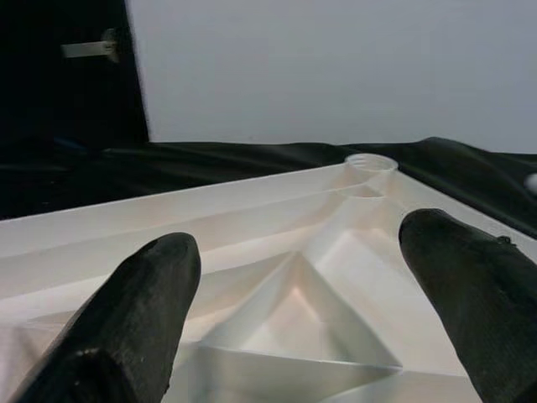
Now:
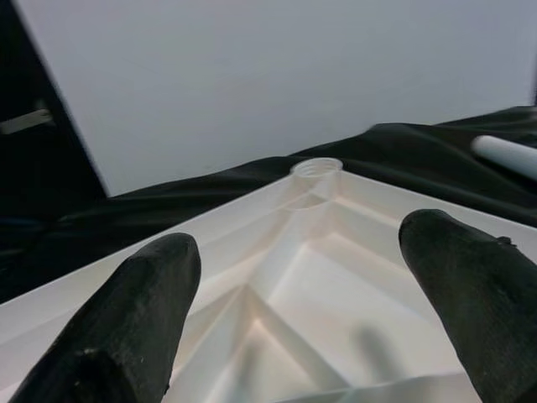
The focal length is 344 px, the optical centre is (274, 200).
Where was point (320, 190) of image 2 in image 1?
[374, 184]
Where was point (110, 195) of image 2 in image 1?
[153, 140]
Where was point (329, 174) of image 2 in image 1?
[385, 171]
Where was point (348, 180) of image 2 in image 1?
[401, 182]
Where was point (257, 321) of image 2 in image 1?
[296, 290]
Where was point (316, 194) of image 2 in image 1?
[370, 187]
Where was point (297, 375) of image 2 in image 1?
[332, 347]
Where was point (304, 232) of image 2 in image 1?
[351, 220]
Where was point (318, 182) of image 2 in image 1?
[373, 176]
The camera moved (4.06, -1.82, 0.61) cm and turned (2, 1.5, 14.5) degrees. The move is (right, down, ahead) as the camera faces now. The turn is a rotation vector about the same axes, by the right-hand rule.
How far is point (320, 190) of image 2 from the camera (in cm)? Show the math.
In image 1: (374, 184)
Lens distortion: small
Without the rotation = (374, 184) rotated by (-2, -1.5, -14.5) degrees = (359, 173)
Parallax in x = 359 - 320 = 39 px
Pixels from centre = 359 - 274 = 85 px
Depth = (focal length * move right - pixels from centre * move ahead) / parallax = (344 * 4.06 - 85 * 0.61) / 39 = (1396.64 - 51.85) / 39 = 1344.79 / 39 = 34.5 cm
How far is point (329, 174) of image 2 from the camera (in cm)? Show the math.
In image 1: (385, 171)
Lens distortion: small
Without the rotation = (385, 171) rotated by (-2, -1.5, -14.5) degrees = (366, 158)
Parallax in x = 366 - 329 = 37 px
Pixels from centre = 366 - 274 = 92 px
Depth = (focal length * move right - pixels from centre * move ahead) / parallax = (344 * 4.06 - 92 * 0.61) / 37 = (1396.64 - 56.12) / 37 = 1340.52 / 37 = 36.2 cm
